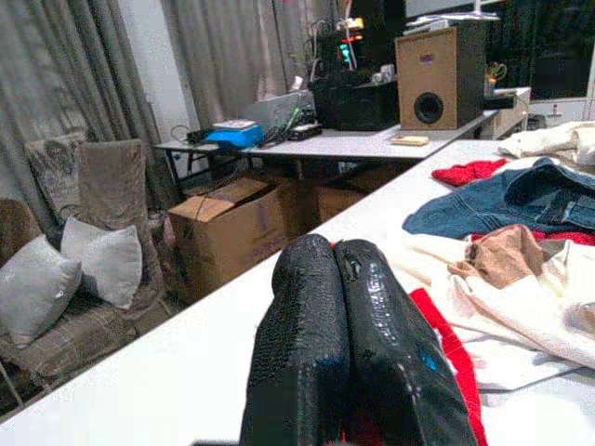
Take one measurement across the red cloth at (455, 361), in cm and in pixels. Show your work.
Real span ≈ 14.3 cm
Opposite edges: (423, 289), (481, 417)
Apparent span = √((481 − 423)² + (417 − 289)²) = 141 px
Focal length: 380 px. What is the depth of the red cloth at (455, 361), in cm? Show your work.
Distance from the camera = focal length × real span ÷ apparent span = 380 × 14.3 ÷ 141 = 38.5 cm
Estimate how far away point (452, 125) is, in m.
1.28
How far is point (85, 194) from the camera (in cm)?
120.8
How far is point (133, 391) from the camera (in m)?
0.42
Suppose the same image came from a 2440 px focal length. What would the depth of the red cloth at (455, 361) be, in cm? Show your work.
Distance from the camera = focal length × real span ÷ apparent span = 2440 × 14.3 ÷ 141 = 247.5 cm
